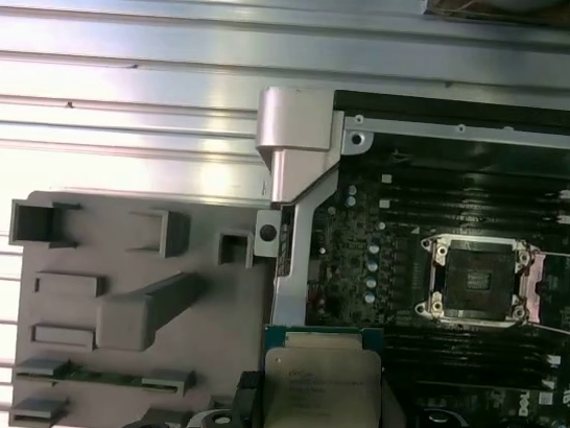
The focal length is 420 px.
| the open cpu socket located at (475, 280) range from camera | 13.5 in |
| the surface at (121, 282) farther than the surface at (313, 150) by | 6.4 in |
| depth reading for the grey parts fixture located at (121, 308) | 9.0 in |
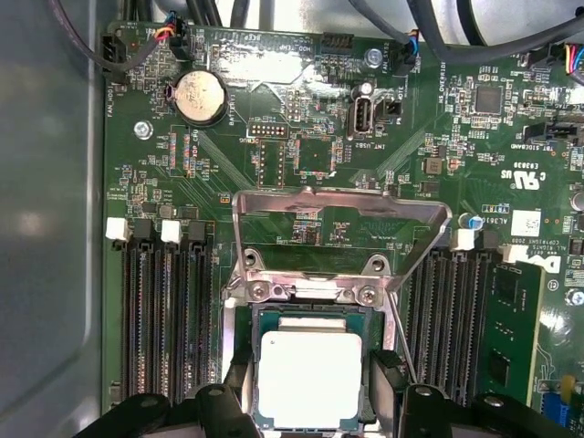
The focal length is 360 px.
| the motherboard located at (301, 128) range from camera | 6.1 in |
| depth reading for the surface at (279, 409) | 6.1 in |
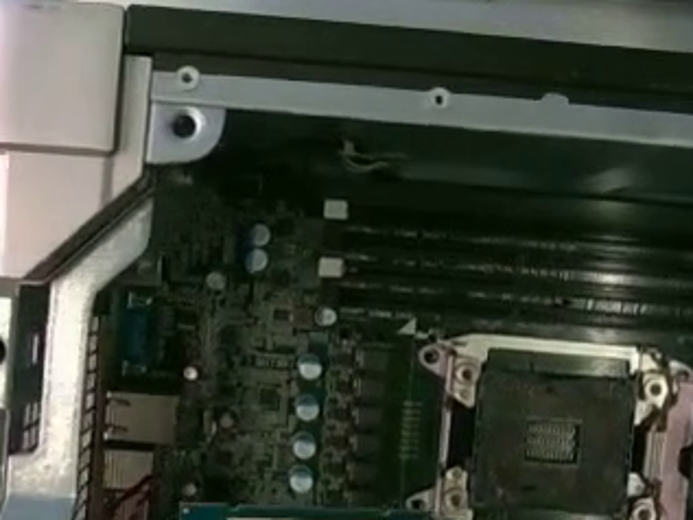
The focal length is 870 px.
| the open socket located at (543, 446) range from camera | 12.9 in |
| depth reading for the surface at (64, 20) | 6.6 in |
